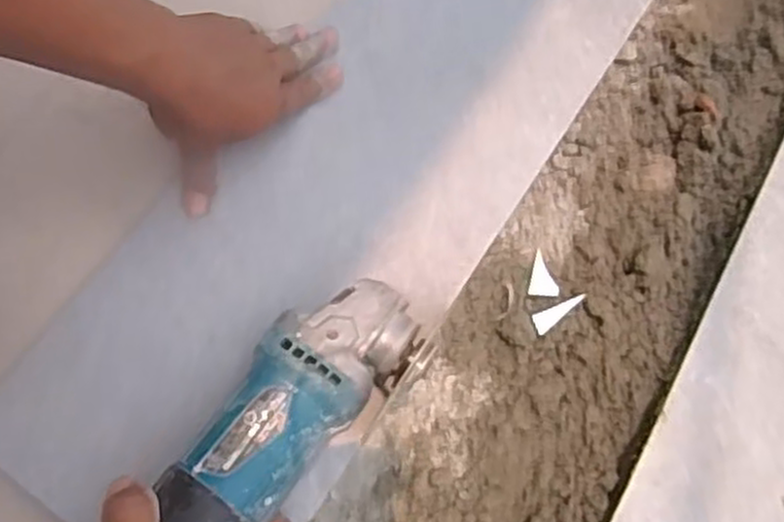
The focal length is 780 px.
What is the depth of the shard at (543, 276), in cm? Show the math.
Endpoints: (540, 248), (538, 297)
True size ~ 4.2 cm
Apparent size = sqrt((540 - 538)**2 + (297 - 248)**2) = 49 px
Depth = focal length * true size / apparent size = 780 * 4.2 / 49 = 66.9 cm
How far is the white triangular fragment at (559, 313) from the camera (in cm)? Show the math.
Endpoints: (531, 319), (585, 296)
True size ~ 4.8 cm
Apparent size = sqrt((585 - 531)**2 + (319 - 296)**2) = 59 px
Depth = focal length * true size / apparent size = 780 * 4.8 / 59 = 63.5 cm
